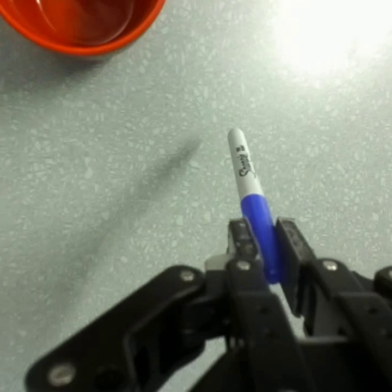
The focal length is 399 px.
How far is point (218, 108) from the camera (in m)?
0.29
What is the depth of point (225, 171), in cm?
30.1
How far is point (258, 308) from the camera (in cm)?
9.9
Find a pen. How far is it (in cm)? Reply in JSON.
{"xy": [256, 207], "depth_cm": 17.2}
